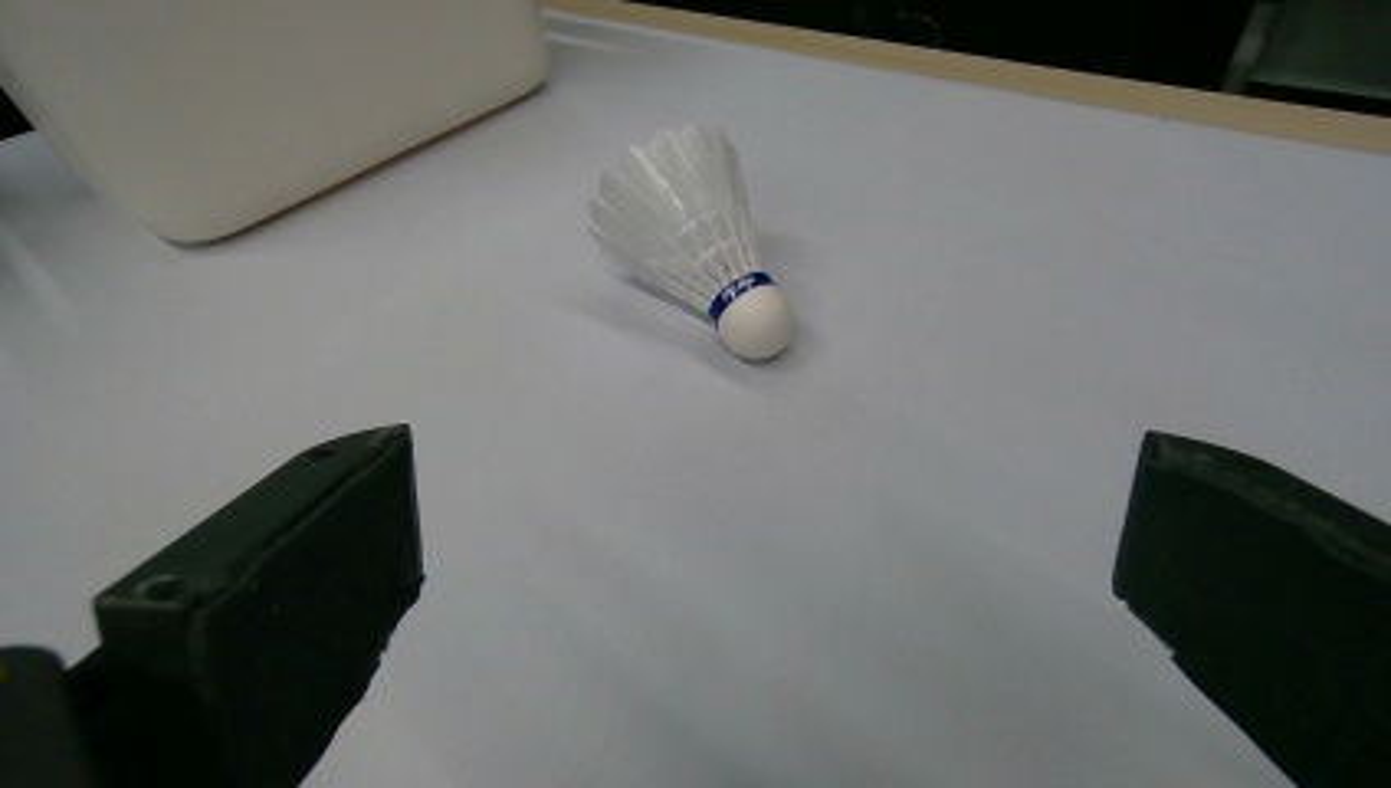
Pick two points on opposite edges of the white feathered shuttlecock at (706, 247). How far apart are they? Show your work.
Real size ≈ 5.0 cm
Edges: (626, 276), (753, 231)
Size in the image = √((753 - 626)² + (276 - 231)²) = 135 px
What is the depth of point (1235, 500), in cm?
7.0
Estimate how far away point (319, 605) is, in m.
0.060
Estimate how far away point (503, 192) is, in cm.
35.1
